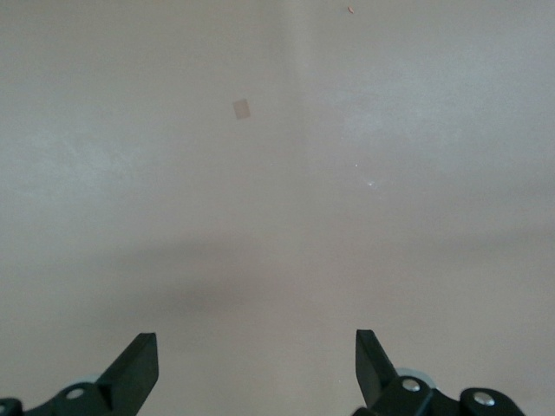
### I want to know how far the spot at (x=371, y=206) is from the camera.
1. 89.3 cm
2. 56.8 cm
3. 36.1 cm
4. 23.0 cm
2.

### Report the point-to-point distance between the spot at (x=198, y=83) and the spot at (x=113, y=170).
1. 29.2 cm
2. 20.7 cm
3. 41.4 cm
4. 58.5 cm
2.

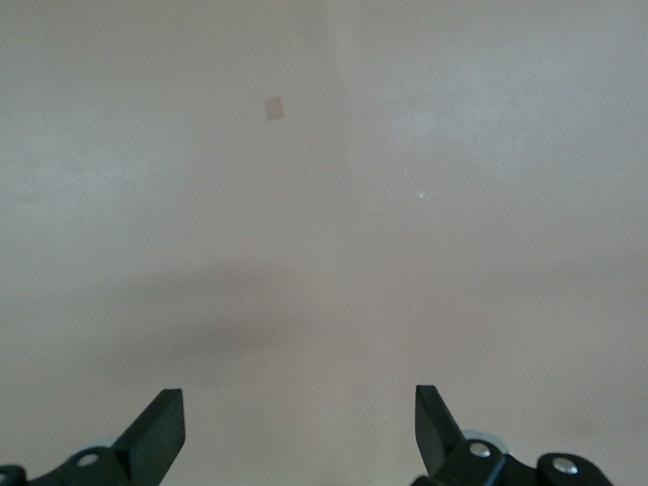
### I want to know how far the spot at (x=617, y=149) is from the camera.
1. 421.2 cm
2. 215.5 cm
3. 56.4 cm
4. 110.3 cm
3.

### Report the point-to-point distance between the spot at (x=182, y=54) and the spot at (x=180, y=176).
1. 31.3 cm
2. 17.0 cm
3. 57.5 cm
4. 105.6 cm
2.

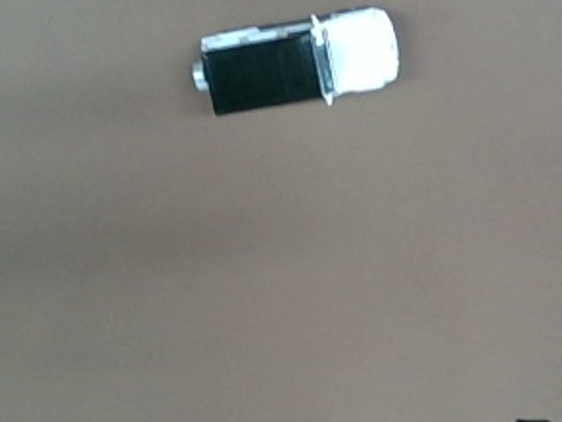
### I want to know how far the spot at (x=175, y=254) is from the camera.
1. 56.8 cm
2. 33.5 cm
3. 19.7 cm
4. 11.6 cm
1.

### Report the point-to-point distance between the spot at (x=25, y=396) and the spot at (x=495, y=344).
1. 37.6 cm
2. 10.0 cm
3. 19.4 cm
1.

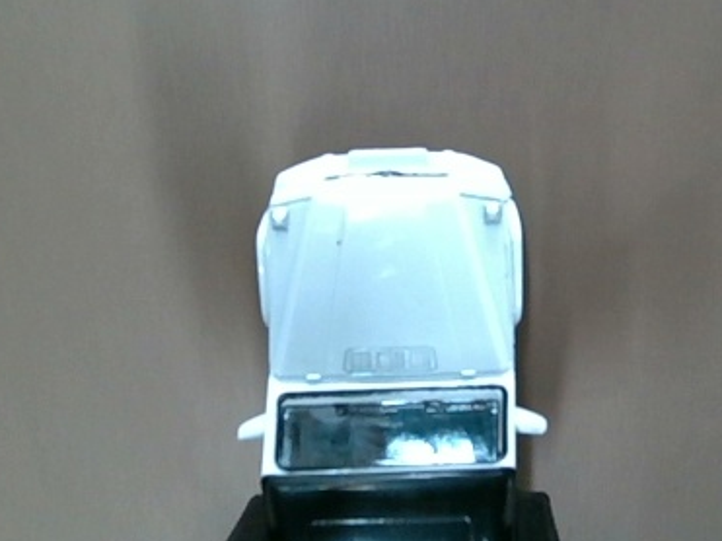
### I want to know how far the spot at (x=431, y=195) is from the camera.
1. 13.8 cm
2. 9.1 cm
1.

### Report the point-to-point distance between the spot at (x=431, y=195) and the spot at (x=47, y=168).
1. 8.8 cm
2. 18.2 cm
3. 4.3 cm
4. 37.5 cm
1.

